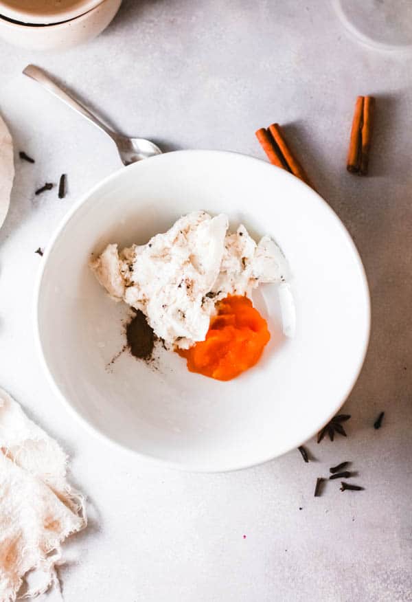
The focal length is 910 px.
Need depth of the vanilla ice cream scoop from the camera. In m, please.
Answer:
Approx. 0.678 metres
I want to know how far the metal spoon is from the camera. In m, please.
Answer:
Approx. 0.730 metres
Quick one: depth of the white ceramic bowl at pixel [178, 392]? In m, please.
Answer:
Approx. 0.722 metres
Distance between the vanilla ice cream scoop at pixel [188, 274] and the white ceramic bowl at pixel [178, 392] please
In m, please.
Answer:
Approx. 0.102 metres
